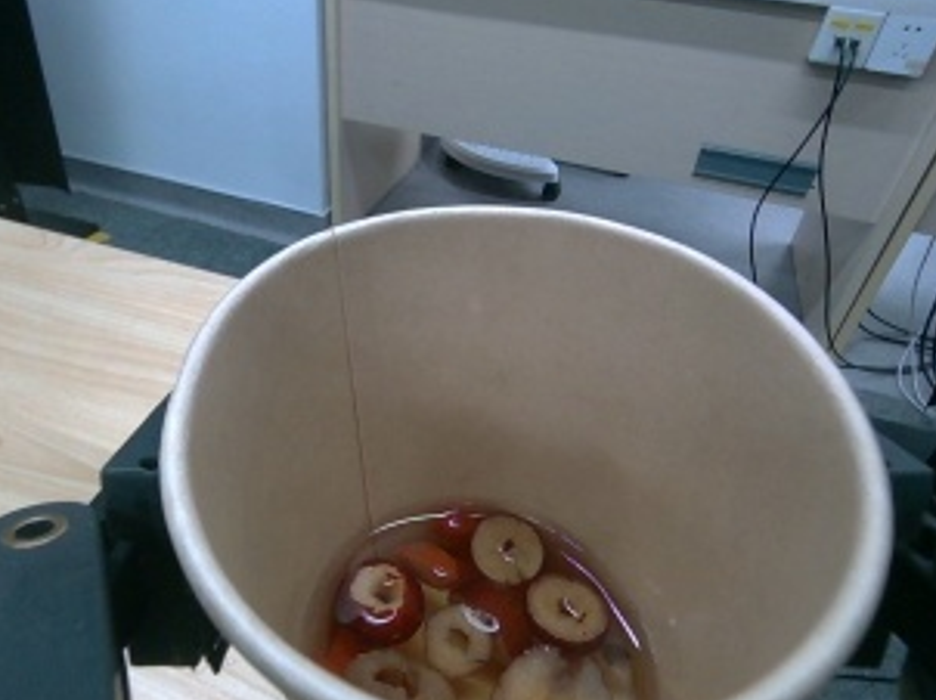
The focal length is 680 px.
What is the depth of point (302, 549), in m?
0.104
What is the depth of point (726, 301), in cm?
8.7
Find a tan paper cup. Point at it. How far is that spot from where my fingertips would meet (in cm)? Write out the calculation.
Where the fingertips would meet: at (476, 386), depth ≈ 11.2 cm
Tan paper cup: at (522, 360), depth ≈ 11.8 cm
Ahead = object depth - fingertip depth = 11.8 - 11.2 = 0.6 cm
Right of the fingertips ≈ 0.9 cm
Down from the fingertips ≈ -0.4 cm
Distance = √(ahead² + right² + down²) = √(0.6² + 0.9² + (-0.4)²) = 1.2 cm
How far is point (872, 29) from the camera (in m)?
1.084
